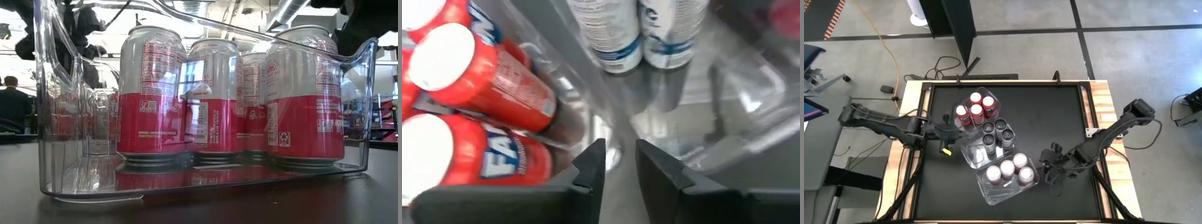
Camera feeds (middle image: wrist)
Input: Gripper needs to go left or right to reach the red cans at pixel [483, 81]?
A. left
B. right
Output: A
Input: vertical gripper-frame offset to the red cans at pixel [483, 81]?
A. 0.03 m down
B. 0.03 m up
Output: B
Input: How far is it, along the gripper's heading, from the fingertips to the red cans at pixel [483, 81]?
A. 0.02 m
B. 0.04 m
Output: B
